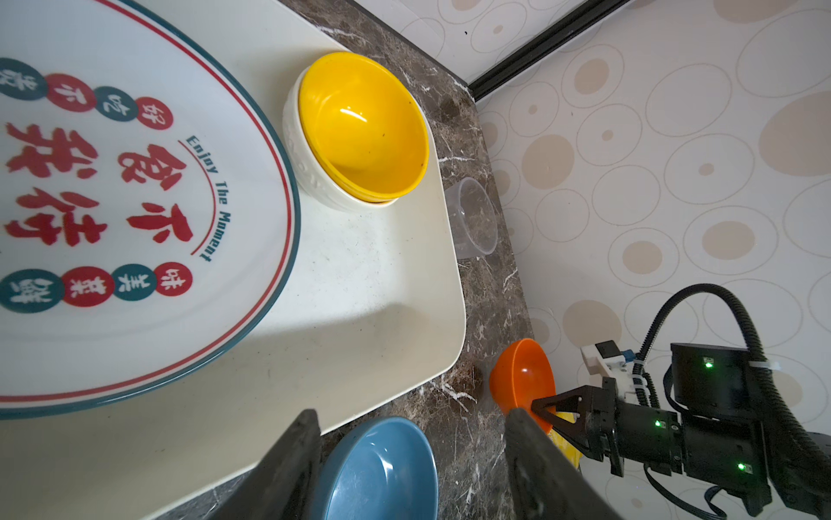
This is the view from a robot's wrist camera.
How far is the orange bowl at (509, 383) from my fingertips?
32.6 centimeters
What vertical jog, in the end effector's frame, puts the fingertips in line with the blue bowl at (379, 477)?
18.7 centimeters down
is the gripper right of the blue bowl at (379, 477)
Yes or no?
yes
Robot, how far forward along the gripper's axis is the plate at (151, 203) from your fingertips?
10.3 centimeters
How far do the fingertips need to slide left or right to match up with the plate at (151, 203)?
14.7 centimeters left
Check the wrist cam and decide if the hand goes up or down to aim at the plate at (151, 203).
up
What's the distance from my viewpoint to the blue bowl at (379, 477)?
25.6 centimeters
